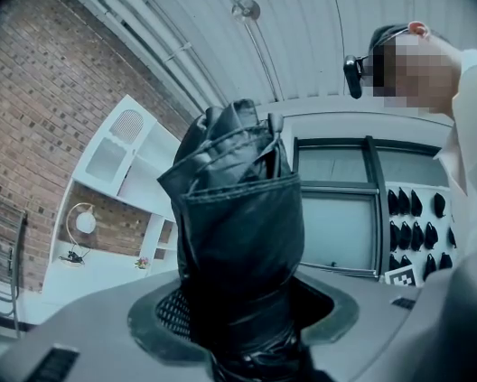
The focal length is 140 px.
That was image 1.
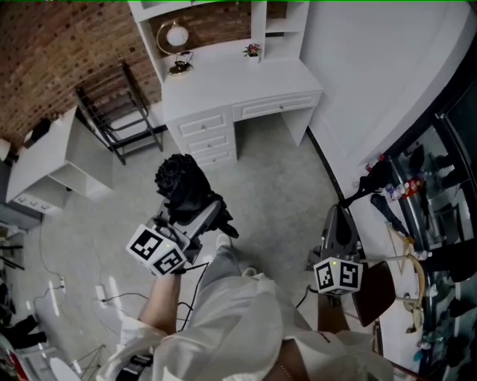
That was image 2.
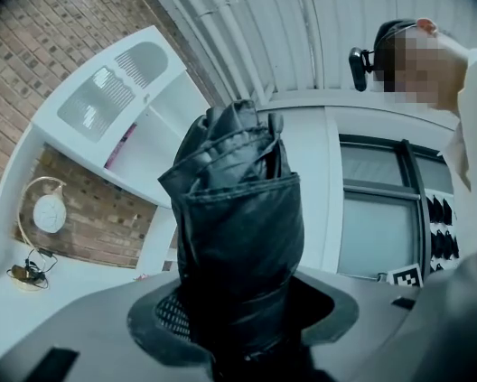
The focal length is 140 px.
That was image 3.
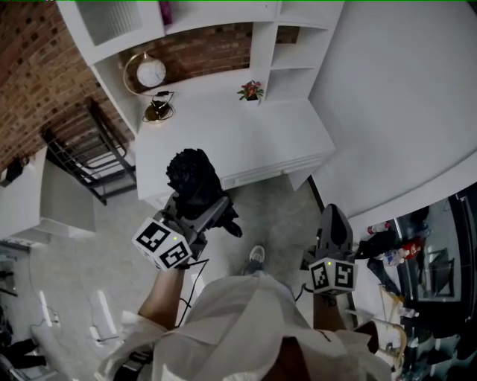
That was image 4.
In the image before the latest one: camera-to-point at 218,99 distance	136.2 cm
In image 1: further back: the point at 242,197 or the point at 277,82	the point at 277,82
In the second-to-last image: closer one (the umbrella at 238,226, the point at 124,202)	the umbrella at 238,226
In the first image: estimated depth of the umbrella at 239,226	6.6 cm
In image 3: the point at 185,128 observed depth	93.9 cm
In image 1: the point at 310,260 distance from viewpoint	112.3 cm
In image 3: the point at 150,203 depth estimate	83.5 cm
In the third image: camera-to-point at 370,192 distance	94.6 cm
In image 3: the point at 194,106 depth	79.6 cm
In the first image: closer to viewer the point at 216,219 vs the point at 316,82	the point at 216,219
